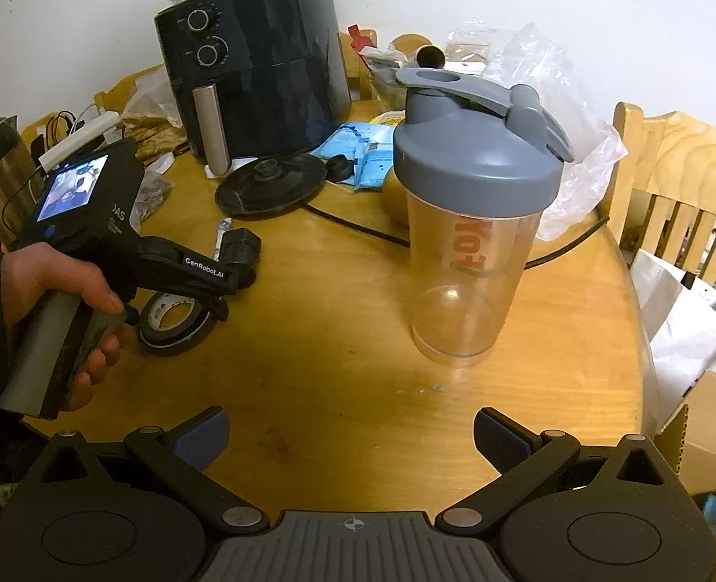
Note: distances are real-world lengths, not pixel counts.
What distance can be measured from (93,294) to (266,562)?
179mm

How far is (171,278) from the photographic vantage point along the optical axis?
0.19 m

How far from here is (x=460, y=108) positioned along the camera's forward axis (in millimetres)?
120

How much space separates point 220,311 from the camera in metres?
0.23

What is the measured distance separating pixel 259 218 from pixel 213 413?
24.3 centimetres

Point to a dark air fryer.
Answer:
(256,64)

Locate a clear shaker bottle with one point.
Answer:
(472, 250)

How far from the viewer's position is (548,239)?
26.6 centimetres

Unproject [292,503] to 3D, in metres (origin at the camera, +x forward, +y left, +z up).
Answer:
(0.161, 0.040, -0.132)

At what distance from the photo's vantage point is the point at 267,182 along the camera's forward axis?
313mm

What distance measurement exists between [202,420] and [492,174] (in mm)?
145

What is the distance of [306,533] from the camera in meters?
0.04

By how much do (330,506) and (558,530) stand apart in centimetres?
15.8

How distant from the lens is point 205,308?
0.23 meters

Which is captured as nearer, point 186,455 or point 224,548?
point 224,548

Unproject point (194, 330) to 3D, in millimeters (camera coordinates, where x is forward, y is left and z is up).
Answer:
(226, 131, -30)

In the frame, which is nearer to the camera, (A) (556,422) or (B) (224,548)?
(B) (224,548)

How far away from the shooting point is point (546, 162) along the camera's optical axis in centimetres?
11.2

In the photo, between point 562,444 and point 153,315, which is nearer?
point 562,444
